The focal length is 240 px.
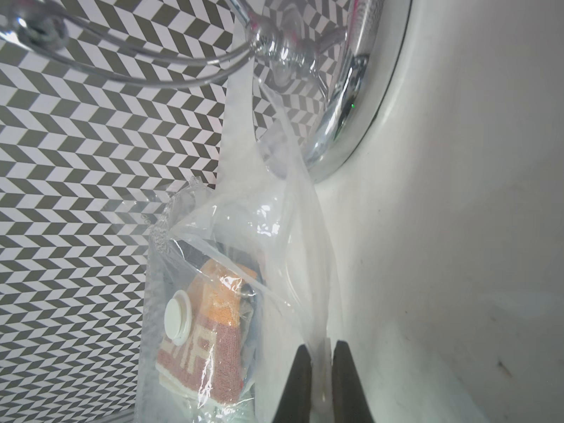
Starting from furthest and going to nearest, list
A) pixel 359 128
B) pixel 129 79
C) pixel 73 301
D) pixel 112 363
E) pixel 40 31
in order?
pixel 112 363
pixel 73 301
pixel 129 79
pixel 359 128
pixel 40 31

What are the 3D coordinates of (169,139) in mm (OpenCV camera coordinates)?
(-199, -120, 434)

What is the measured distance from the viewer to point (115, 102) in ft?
1.232

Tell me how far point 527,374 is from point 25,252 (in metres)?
0.635

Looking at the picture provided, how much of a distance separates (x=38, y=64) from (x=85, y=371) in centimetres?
65.8

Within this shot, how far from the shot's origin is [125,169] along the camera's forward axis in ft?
1.413

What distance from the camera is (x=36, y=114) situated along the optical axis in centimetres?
34.8

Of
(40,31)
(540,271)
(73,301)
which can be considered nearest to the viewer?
(540,271)

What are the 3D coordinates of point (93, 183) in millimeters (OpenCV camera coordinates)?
(-320, -45, 422)

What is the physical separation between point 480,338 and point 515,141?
0.058m

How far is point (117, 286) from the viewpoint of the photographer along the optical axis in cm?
54.0

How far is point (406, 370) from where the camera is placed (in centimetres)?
9.4

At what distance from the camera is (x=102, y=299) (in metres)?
0.539

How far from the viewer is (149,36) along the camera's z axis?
35.0 centimetres

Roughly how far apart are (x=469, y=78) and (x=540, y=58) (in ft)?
0.059

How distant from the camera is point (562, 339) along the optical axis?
57 millimetres

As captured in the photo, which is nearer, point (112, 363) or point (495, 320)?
point (495, 320)

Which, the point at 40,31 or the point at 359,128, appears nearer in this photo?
the point at 40,31

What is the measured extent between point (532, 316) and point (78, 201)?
1.832 ft

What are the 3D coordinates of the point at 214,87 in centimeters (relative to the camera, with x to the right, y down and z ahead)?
(-11.6, -19.9, 41.8)

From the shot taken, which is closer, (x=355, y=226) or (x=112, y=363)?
(x=355, y=226)

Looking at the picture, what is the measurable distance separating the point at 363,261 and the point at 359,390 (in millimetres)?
64

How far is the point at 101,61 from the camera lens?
34.8 cm
